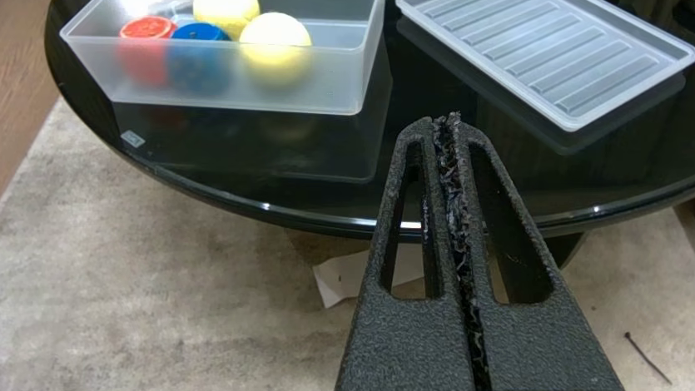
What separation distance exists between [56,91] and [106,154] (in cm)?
28.3

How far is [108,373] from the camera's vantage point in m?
0.783

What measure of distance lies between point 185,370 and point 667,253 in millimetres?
736

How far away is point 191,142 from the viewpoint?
0.466 m

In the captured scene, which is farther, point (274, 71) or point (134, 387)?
point (134, 387)

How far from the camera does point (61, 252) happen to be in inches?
36.57

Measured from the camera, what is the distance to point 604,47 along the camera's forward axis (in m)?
0.502

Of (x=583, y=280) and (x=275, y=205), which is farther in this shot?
(x=583, y=280)

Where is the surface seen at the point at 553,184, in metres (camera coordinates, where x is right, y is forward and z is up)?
(0.156, 0.401, 0.009)

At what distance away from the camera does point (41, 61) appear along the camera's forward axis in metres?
1.327

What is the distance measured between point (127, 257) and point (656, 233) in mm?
852

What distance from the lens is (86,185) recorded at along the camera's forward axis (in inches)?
40.48

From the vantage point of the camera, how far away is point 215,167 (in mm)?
442

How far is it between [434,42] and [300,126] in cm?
17.4

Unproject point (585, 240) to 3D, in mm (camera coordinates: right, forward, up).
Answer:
(374, 835, -70)

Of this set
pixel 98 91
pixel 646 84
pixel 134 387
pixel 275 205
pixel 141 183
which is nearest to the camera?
pixel 275 205

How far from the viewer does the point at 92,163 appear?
106.5cm

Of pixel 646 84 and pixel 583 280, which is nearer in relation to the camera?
pixel 646 84

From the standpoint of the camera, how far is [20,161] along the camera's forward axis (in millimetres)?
1088

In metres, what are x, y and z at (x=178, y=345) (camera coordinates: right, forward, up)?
(-0.234, 0.799, -0.208)

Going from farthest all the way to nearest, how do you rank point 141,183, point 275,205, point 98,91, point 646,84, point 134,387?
point 141,183 > point 134,387 > point 98,91 > point 646,84 > point 275,205

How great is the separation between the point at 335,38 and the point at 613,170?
296 millimetres

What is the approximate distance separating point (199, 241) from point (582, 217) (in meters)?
0.677
